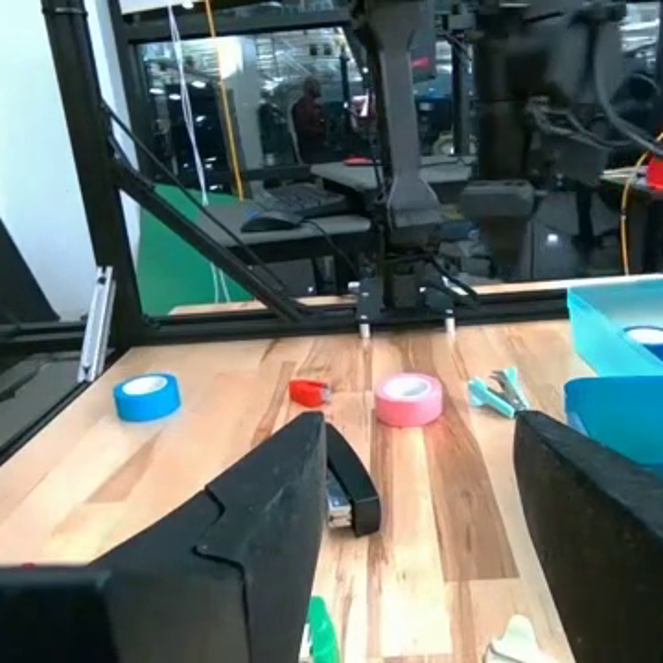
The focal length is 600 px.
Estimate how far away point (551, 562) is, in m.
0.09
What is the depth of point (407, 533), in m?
0.38
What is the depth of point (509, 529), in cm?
38.1
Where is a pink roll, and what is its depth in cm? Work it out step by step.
Pixel: (407, 389)
Edge pixels: (376, 400), (442, 400)
Span in the image = 442 − 376 = 66 px
Actual span ≈ 5.8 cm
Depth = focal length × actual span ÷ span in the image = 600 × 5.8 ÷ 66 = 52.7 cm
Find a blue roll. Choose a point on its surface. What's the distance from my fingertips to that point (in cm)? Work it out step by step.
Where the fingertips would meet: pixel (431, 435), depth ≈ 10.9 cm
Blue roll: pixel (150, 393), depth ≈ 56.2 cm
Forward = object depth − fingertip depth = 56.2 − 10.9 = 45.3 cm
Right of the fingertips ≈ -22.2 cm
Down from the fingertips ≈ 3.8 cm
Total distance = √(forward² + right² + down²) = √(45.3² + (-22.2)² + 3.8²) = 50.6 cm
